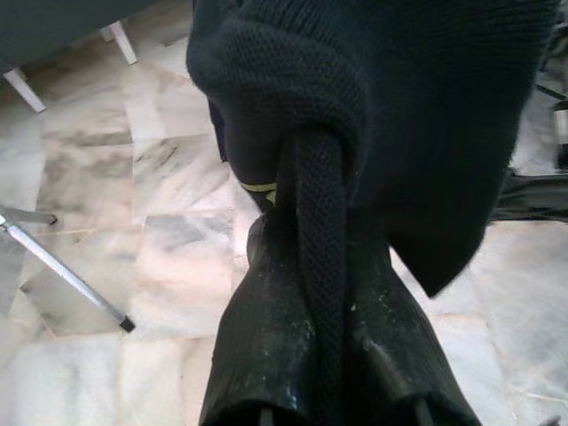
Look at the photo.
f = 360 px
In three-dimensional space, how far apart are the spot at pixel column 545, row 318 and the spot at pixel column 469, row 67, in cm? Reply in plain English.
roughly 97.4 cm

Checking: how far is the spot at pixel column 86, row 375 from my camera right now, in cm? Reply in plain English.
The camera is 81.2 cm from the spot at pixel column 86, row 375.

Next, the distance between the spot at pixel column 319, row 287 and the spot at pixel column 451, row 51. I need it in cm. Reply in plain English.
About 5.7 cm, straight-line.

